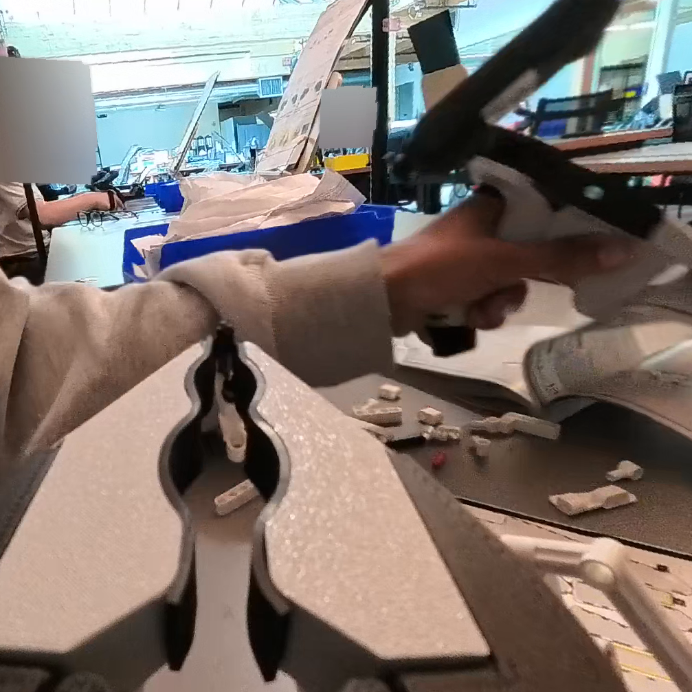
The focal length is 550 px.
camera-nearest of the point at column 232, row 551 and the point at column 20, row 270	point at column 232, row 551
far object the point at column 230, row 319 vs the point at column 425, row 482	point at column 230, row 319
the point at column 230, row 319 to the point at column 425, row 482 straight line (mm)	225
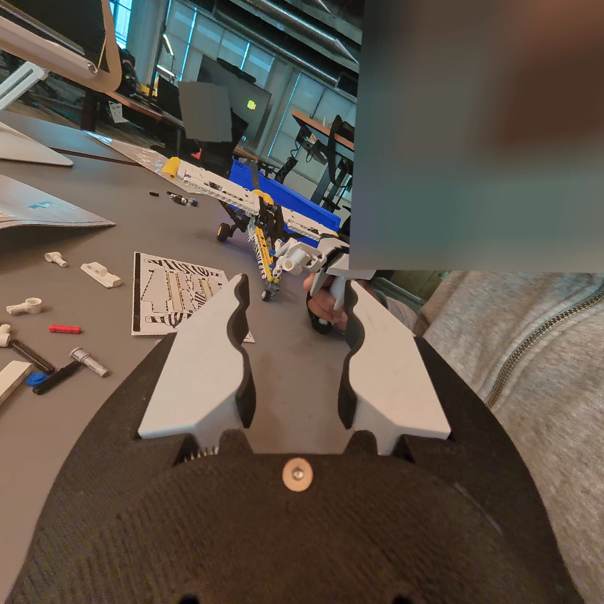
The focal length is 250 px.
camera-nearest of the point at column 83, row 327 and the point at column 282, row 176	point at column 83, row 327
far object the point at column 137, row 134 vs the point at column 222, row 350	point at column 137, row 134
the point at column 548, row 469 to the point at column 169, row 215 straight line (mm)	524
